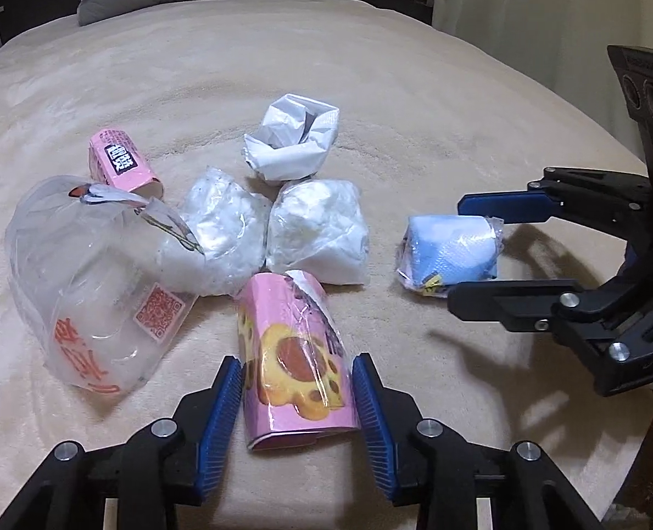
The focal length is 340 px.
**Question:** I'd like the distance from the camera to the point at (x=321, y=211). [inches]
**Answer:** Estimated at 5.7 in.

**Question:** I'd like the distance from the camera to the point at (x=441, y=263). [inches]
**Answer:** Estimated at 6.0 in.

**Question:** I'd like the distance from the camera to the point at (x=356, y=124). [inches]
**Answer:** Estimated at 10.4 in.

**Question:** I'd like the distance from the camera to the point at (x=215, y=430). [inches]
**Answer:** Estimated at 3.0 in.

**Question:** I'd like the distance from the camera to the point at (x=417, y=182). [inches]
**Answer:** Estimated at 8.9 in.

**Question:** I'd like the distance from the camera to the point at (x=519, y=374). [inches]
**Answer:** Estimated at 5.6 in.

